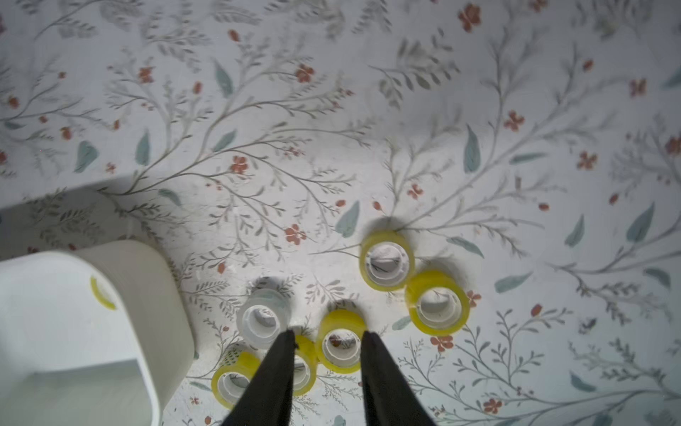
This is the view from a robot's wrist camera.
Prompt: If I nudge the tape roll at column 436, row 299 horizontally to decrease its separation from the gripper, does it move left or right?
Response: left

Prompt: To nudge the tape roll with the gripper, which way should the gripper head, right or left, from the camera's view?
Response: right

